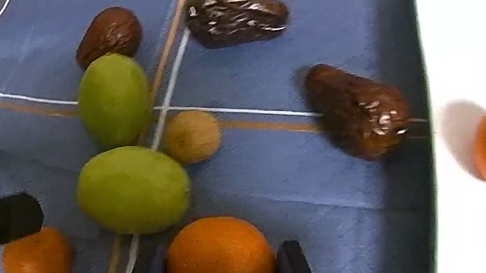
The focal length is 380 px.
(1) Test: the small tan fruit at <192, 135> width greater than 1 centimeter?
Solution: Yes.
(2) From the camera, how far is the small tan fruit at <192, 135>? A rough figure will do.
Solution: About 17 centimeters from the camera.
